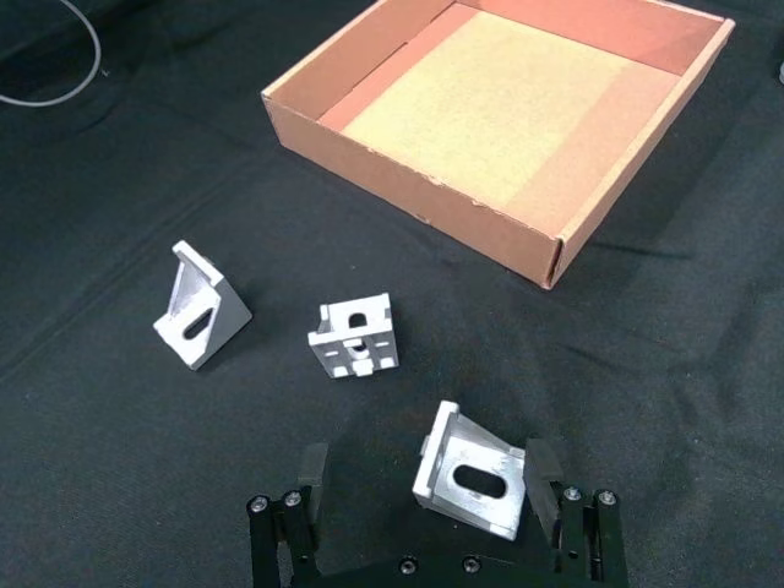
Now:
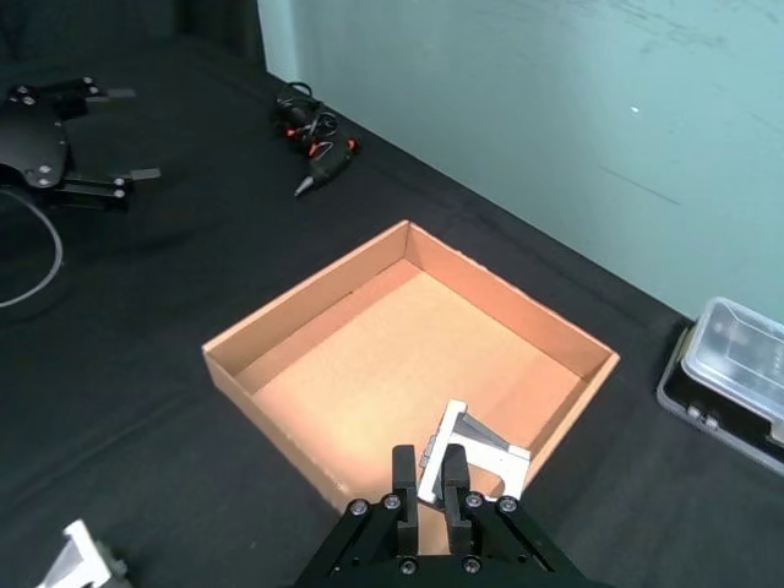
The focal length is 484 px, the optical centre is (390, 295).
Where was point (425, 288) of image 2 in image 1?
[486, 26]
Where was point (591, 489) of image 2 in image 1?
[708, 173]
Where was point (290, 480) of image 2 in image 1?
[380, 210]
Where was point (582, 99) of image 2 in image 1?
out of view
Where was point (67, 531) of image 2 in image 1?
[176, 248]
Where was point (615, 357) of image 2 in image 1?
[729, 23]
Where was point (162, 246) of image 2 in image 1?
[197, 43]
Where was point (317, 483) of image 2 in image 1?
[408, 200]
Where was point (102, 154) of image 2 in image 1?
out of view
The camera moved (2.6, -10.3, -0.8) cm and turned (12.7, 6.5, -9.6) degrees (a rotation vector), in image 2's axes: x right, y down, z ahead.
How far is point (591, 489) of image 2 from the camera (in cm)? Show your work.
In image 1: (708, 173)
Lens distortion: small
Without the rotation = (708, 173) rotated by (-12.7, -6.5, 9.6) degrees = (636, 332)
Shift in y = 332 - 489 = -157 px
Pixels from centre = 332 - 295 = 37 px
Depth = (focal length · move down - pixels from centre · move ahead) / shift = (484 · (-10.3) - 37 · (-0.8)) / (-157) = (-4985.2 - (-29.6)) / (-157) = -4955.6 / (-157) = 31.6 cm
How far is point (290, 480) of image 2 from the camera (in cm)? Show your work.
In image 1: (380, 210)
Lens distortion: small
Without the rotation = (380, 210) rotated by (-12.7, -6.5, 9.6) degrees = (331, 312)
Shift in y = 312 - 480 = -168 px
Pixels from centre = 312 - 295 = 17 px
Depth = (focal length · move down - pixels from centre · move ahead) / shift = (484 · (-10.3) - 17 · (-0.8)) / (-168) = (-4985.2 - (-13.6)) / (-168) = -4971.6 / (-168) = 29.6 cm
